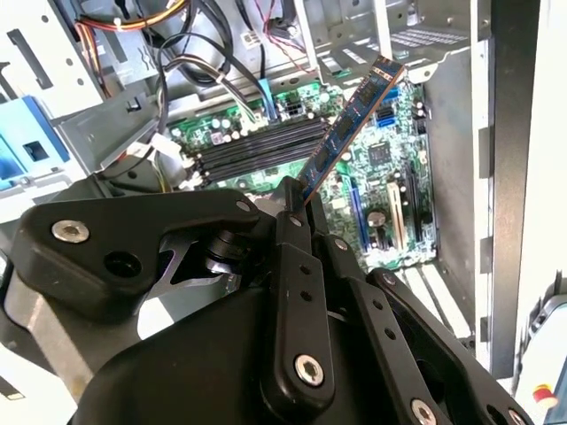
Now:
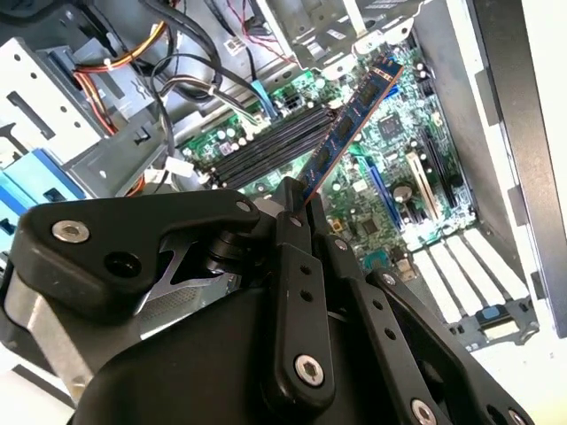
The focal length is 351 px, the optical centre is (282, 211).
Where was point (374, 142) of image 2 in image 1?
[361, 164]
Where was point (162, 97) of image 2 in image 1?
[166, 72]
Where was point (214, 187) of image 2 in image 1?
[197, 174]
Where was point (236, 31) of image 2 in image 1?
[255, 26]
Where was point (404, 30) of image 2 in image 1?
[427, 73]
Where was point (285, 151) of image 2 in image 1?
[275, 155]
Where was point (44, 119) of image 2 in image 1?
[44, 66]
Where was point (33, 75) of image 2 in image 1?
[44, 18]
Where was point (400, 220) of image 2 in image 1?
[368, 243]
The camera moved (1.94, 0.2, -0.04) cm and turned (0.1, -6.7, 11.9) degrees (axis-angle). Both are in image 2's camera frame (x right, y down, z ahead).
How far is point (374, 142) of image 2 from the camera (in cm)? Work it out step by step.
Same point in image 1: (361, 164)
Lens distortion: small
With the camera's turn undone = (361, 164) rotated by (-0.1, 6.7, -11.9) degrees = (393, 143)
Parallax in x = 393 - 374 = 19 px
Pixels from centre = 393 - 282 = 111 px
Depth = (focal length * move right - pixels from centre * move ahead) / parallax = (351 * 1.94 - 111 * (-0.04)) / 19 = (680.94 - (-4.44)) / 19 = 685.38 / 19 = 36.1 cm
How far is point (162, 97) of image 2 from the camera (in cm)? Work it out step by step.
Same point in image 1: (166, 72)
Lens distortion: small
With the camera's turn undone = (166, 72) rotated by (-0.1, 6.7, -11.9) degrees = (185, 99)
Parallax in x = 185 - 162 = 23 px
Pixels from centre = 185 - 282 = -97 px
Depth = (focal length * move right - pixels from centre * move ahead) / parallax = (351 * 1.94 - (-97) * (-0.04)) / 23 = (680.94 - 3.88) / 23 = 677.06 / 23 = 29.4 cm
